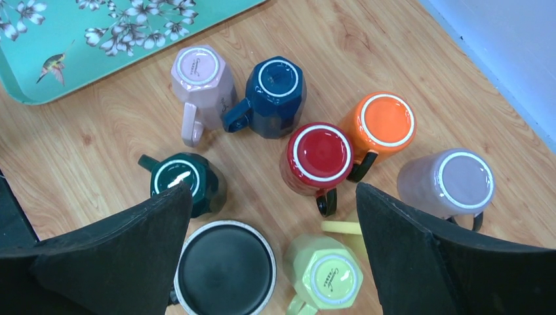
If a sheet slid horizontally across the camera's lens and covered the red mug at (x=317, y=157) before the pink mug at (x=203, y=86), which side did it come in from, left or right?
right
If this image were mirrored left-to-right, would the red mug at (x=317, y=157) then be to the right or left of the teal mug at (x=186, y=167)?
left
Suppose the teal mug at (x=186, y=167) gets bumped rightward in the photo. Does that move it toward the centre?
yes
